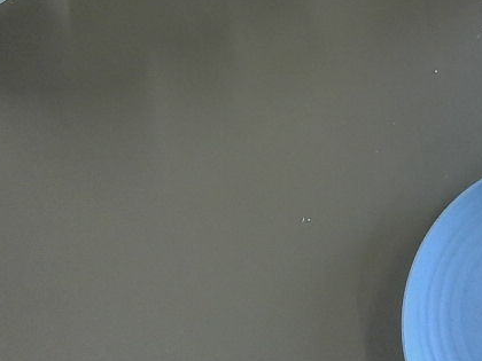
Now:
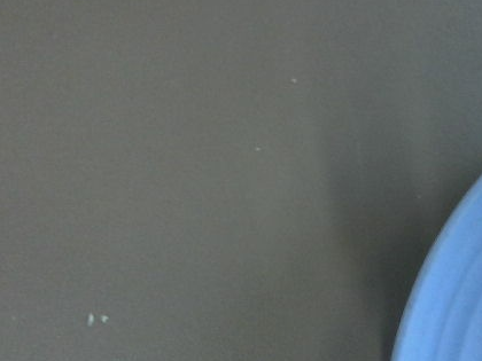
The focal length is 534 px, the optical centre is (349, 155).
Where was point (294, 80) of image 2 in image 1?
[393, 123]
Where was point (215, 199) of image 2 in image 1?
[357, 172]
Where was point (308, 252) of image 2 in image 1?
[395, 198]
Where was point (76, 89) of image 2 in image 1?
[303, 123]
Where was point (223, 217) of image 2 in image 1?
[360, 180]
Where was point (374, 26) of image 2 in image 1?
[429, 101]
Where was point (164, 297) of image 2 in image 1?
[333, 213]
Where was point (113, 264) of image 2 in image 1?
[312, 197]
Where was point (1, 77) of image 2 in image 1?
[273, 116]
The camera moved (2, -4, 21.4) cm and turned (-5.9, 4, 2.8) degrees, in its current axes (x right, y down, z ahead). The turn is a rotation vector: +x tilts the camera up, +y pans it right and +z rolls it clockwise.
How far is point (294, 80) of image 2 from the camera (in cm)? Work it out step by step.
Match in image 1: (393, 123)
Lens distortion: small
Without the rotation = (393, 123) rotated by (5.9, -4, -2.8) degrees = (353, 66)
Disparity in x = 353 − 294 = 59 px
Pixels from centre = 353 − 349 = 4 px
Depth = (focal length × move right − pixels from centre × move ahead) / disparity = (534 × 2 − 4 × 21.4) / 59 = (1068 − 85.6) / 59 = 982.4 / 59 = 16.7 cm
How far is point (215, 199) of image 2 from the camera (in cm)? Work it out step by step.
Match in image 1: (357, 172)
Lens distortion: small
Without the rotation = (357, 172) rotated by (5.9, -4, -2.8) degrees = (319, 117)
Disparity in x = 319 − 215 = 104 px
Pixels from centre = 319 − 349 = -30 px
Depth = (focal length × move right − pixels from centre × move ahead) / disparity = (534 × 2 − (-30) × 21.4) / 104 = (1068 − (-642)) / 104 = 1710 / 104 = 16.4 cm
